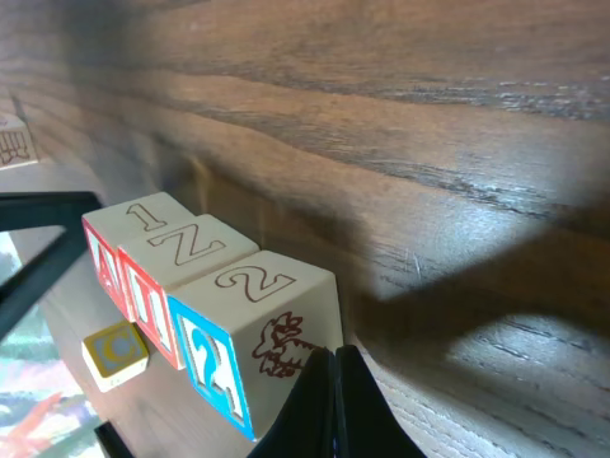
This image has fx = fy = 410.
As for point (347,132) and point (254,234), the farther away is point (254,234).
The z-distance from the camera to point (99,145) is 20.3 centimetres.
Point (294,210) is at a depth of 10.2 centimetres.
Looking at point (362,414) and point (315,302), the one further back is point (315,302).
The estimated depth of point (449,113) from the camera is 6.4 centimetres.
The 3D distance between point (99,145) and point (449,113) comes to 18.6 centimetres.
